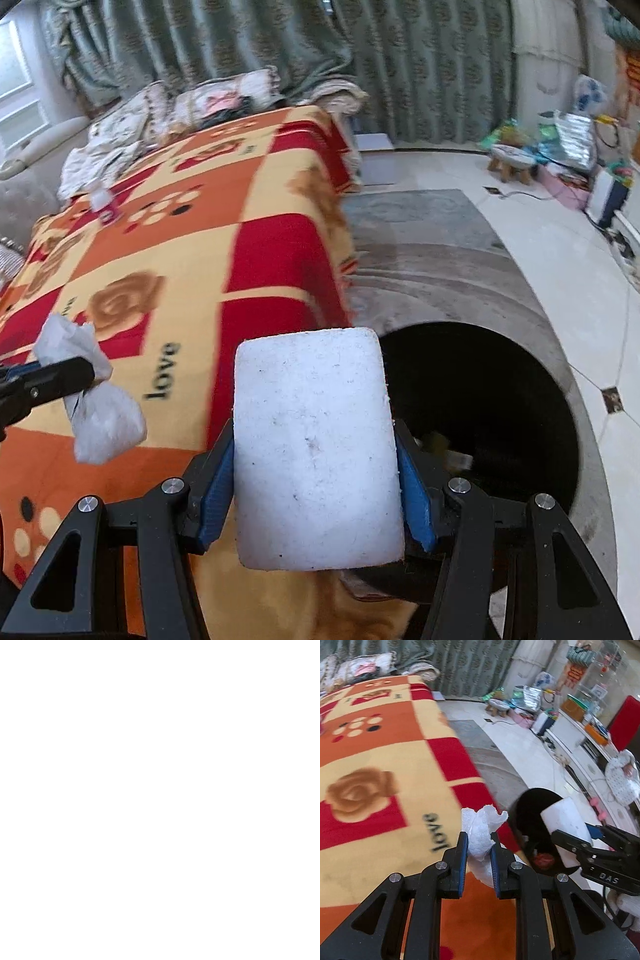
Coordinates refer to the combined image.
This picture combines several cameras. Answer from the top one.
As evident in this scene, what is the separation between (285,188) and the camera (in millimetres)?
387

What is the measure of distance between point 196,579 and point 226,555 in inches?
1.09

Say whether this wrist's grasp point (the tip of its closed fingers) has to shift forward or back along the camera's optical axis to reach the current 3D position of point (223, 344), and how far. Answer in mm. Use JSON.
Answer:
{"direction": "forward", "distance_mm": 103}

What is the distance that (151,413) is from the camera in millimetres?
197

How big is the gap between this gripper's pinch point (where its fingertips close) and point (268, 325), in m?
0.124

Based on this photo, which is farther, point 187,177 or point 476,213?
point 476,213

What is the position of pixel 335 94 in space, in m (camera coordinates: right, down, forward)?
(0.071, -0.921, 0.983)

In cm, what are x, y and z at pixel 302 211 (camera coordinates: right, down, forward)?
(-2.1, -12.9, 34.7)

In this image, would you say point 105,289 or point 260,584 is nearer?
point 260,584

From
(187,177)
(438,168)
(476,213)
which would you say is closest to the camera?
(187,177)

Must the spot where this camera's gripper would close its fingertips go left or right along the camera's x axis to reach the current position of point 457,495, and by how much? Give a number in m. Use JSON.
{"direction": "right", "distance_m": 0.040}

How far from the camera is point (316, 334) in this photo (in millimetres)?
110

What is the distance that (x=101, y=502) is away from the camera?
0.054 meters

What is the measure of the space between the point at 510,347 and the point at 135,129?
204.9 cm

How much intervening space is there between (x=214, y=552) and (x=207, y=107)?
5.438 feet

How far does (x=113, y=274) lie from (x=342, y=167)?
0.602 meters

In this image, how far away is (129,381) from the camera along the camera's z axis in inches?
8.69

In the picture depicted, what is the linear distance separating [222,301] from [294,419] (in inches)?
7.39

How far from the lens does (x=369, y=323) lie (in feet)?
2.754

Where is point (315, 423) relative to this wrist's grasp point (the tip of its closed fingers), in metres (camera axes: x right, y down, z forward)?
(0.001, -0.016, -0.033)

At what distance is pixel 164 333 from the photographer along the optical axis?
0.819 feet

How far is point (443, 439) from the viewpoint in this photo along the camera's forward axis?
0.299 m

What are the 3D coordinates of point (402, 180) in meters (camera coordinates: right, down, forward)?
(0.413, -0.705, 1.378)

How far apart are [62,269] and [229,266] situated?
1.420 feet

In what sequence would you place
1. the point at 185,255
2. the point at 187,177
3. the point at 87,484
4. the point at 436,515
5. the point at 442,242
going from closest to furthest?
the point at 436,515, the point at 87,484, the point at 185,255, the point at 187,177, the point at 442,242

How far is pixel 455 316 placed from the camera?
0.806 meters

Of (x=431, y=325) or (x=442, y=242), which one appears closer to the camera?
(x=431, y=325)
